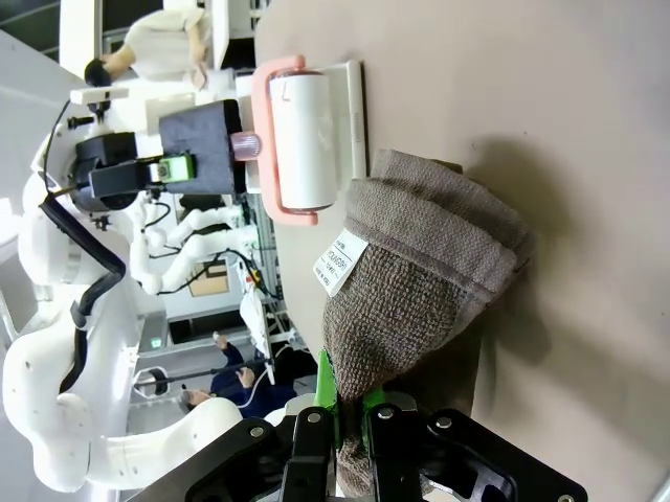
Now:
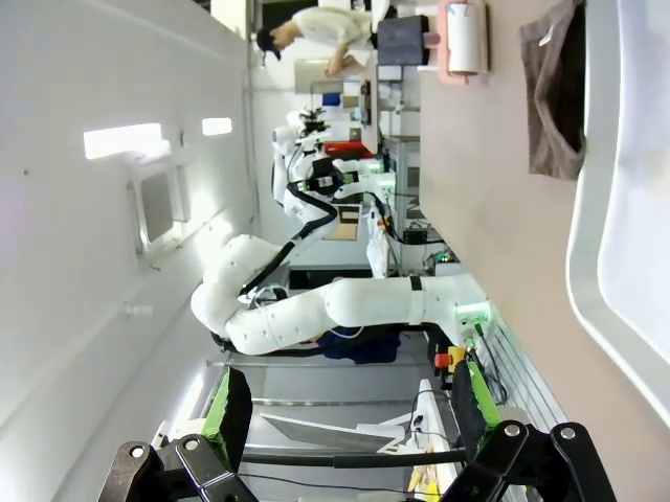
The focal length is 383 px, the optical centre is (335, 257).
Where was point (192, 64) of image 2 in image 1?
[37, 122]
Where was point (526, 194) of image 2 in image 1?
hidden
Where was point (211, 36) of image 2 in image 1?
[58, 86]
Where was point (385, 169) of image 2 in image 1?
[246, 221]
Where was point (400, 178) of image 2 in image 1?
[263, 230]
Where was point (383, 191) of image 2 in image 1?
[246, 247]
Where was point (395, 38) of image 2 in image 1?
[191, 143]
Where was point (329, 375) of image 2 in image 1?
hidden
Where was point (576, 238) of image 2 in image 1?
out of view
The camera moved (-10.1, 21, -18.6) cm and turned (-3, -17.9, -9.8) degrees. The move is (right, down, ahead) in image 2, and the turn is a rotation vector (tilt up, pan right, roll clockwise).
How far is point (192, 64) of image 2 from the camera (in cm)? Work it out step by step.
In image 1: (37, 122)
Lens distortion: too large to triangulate
Depth by eye ≈ 337.6 cm
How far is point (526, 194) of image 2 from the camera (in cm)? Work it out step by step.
In image 1: hidden, so can't triangulate
Depth by eye ≈ 40.1 cm
